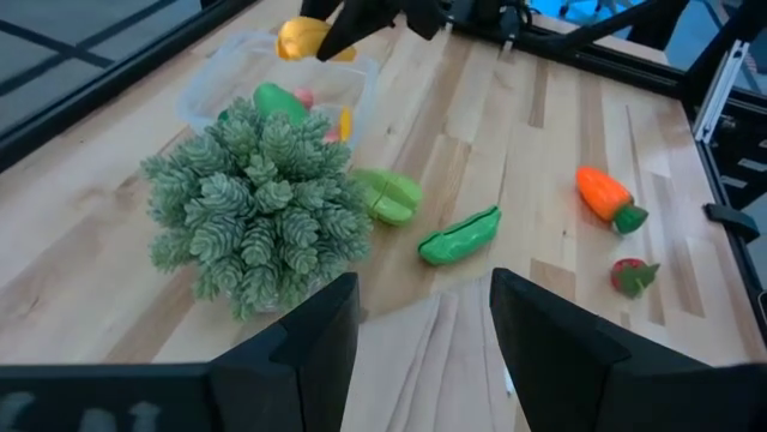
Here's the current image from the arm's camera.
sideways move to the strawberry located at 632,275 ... 0.221 meters to the right
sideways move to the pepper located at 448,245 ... 0.044 meters to the right
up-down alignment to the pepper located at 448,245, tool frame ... 0.085 meters down
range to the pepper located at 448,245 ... 0.349 meters
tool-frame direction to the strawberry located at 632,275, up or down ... down
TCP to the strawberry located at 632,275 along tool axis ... 0.229 meters
